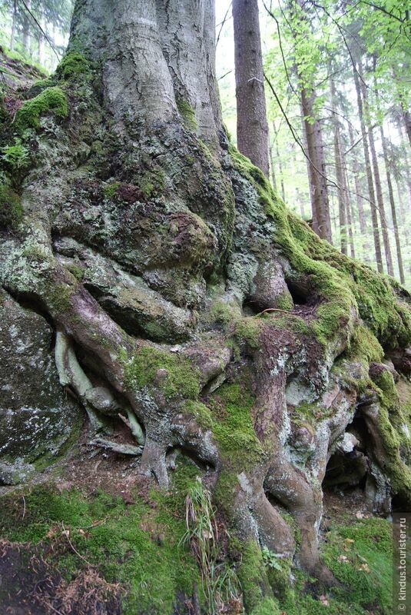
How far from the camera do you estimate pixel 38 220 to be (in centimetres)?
303

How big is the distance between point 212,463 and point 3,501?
4.50ft

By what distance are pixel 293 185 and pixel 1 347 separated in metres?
20.0

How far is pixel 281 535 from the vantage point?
2.49 m

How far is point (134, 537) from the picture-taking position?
2232mm

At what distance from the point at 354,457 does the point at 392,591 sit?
3.70 ft

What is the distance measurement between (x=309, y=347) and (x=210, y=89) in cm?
344

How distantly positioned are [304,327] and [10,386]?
8.32ft

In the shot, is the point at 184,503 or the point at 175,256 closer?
the point at 184,503

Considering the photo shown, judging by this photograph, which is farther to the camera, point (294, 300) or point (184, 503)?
point (294, 300)

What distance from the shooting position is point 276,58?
29.5 ft

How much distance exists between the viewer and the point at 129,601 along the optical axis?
2.00m

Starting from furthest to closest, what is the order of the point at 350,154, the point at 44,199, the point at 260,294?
the point at 350,154
the point at 260,294
the point at 44,199

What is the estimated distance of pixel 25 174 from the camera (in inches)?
125

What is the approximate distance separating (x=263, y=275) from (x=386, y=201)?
110 feet

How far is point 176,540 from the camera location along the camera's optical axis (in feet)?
7.58

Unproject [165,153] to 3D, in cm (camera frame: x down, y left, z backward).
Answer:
(-150, 39, -351)

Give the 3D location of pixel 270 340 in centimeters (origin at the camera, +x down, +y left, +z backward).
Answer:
(30, -59, -323)

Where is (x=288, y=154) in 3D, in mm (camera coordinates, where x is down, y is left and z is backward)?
(-8162, -4419, -19219)

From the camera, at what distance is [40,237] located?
9.66ft

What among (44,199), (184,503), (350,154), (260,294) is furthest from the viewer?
(350,154)

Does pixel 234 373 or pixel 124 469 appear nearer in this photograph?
pixel 124 469

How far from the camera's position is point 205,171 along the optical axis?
11.9ft
